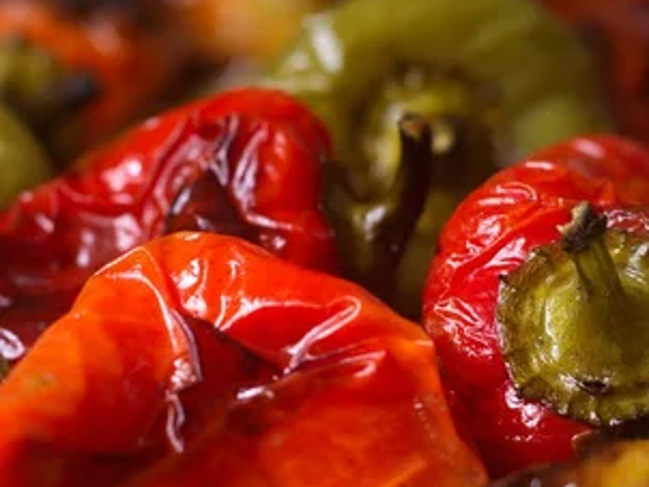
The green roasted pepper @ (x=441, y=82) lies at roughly 35.0 cm from the camera.
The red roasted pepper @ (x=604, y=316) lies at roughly 29.3 cm from the camera.
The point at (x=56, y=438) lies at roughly 27.4 cm from the camera.
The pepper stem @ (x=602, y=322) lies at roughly 29.3 cm from the camera.
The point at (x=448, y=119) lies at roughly 34.1 cm from the camera.
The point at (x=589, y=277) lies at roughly 29.1 cm from the camera.
